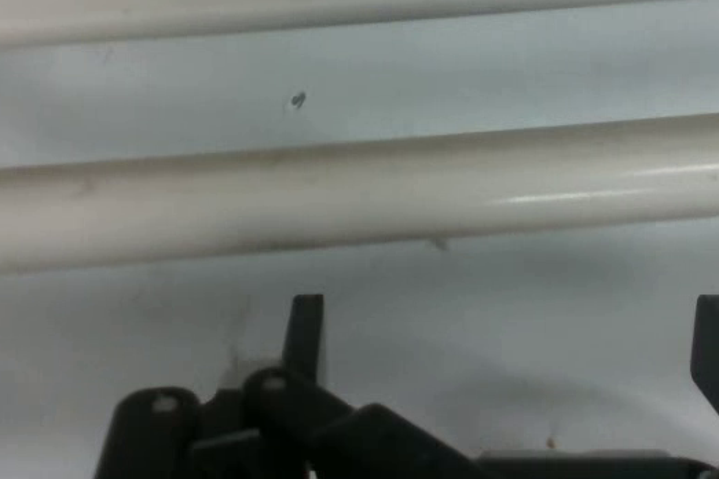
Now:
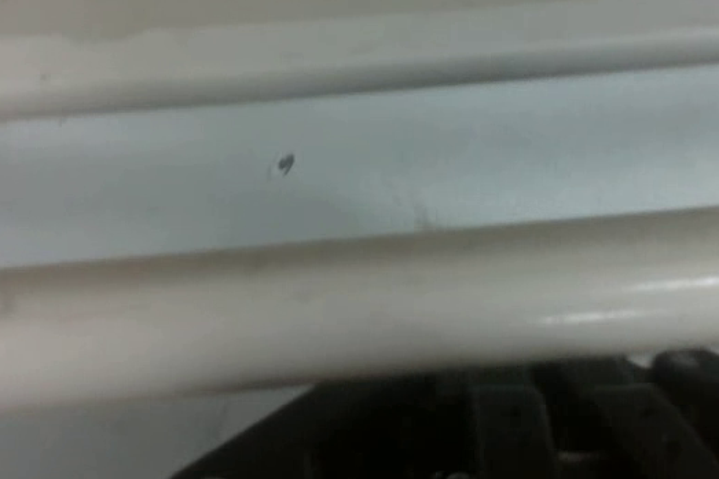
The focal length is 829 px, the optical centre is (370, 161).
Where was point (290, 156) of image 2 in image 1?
[302, 93]
